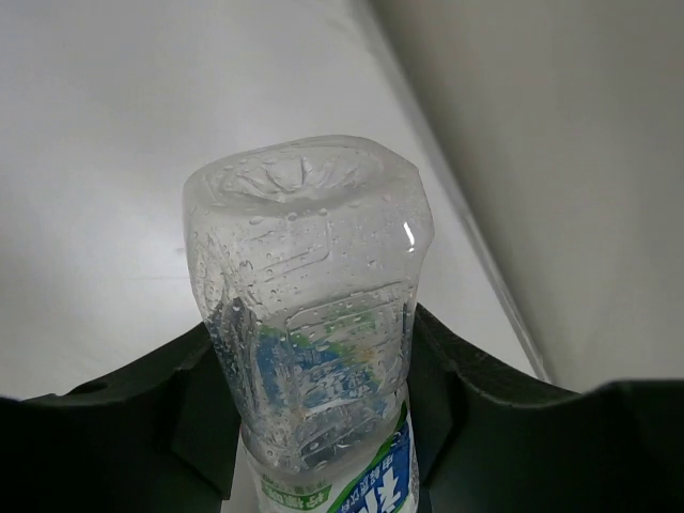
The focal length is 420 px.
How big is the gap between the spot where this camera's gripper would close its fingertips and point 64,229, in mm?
218

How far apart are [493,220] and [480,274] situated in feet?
0.268

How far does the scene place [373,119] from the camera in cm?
45.1

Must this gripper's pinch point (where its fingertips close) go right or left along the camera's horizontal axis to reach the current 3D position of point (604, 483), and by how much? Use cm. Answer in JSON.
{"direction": "right", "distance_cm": 3.0}

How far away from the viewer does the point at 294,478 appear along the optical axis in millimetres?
110

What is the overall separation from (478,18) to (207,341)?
0.443 metres

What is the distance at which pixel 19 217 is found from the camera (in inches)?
10.02

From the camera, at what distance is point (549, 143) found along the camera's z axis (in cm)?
47.6

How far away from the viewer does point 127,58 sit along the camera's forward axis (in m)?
0.287

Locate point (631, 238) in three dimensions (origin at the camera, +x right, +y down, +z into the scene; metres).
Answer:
(0.354, -0.029, 0.512)

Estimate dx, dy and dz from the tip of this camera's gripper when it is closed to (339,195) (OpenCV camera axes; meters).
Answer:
(0.004, -0.042, 0.010)

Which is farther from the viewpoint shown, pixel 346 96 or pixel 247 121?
pixel 346 96

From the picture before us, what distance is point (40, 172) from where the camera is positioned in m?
0.260

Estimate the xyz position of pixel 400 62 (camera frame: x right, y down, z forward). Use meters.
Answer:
(0.063, -0.228, 0.474)

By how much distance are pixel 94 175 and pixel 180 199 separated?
0.059m

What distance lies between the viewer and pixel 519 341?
2.443 feet

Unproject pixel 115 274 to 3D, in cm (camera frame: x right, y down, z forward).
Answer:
(-16.2, 0.8, 29.3)

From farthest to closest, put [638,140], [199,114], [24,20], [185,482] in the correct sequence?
[638,140] → [199,114] → [24,20] → [185,482]

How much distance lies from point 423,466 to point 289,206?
0.093m

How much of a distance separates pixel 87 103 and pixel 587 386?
92.5 centimetres

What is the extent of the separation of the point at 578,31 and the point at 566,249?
29.8cm

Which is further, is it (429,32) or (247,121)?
(429,32)

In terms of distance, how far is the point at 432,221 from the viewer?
1.741ft

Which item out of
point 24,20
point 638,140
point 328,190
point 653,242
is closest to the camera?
point 328,190

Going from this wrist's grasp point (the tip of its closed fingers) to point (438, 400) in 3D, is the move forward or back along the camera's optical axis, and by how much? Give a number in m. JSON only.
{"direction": "back", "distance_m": 0.059}

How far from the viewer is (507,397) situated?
0.064 meters
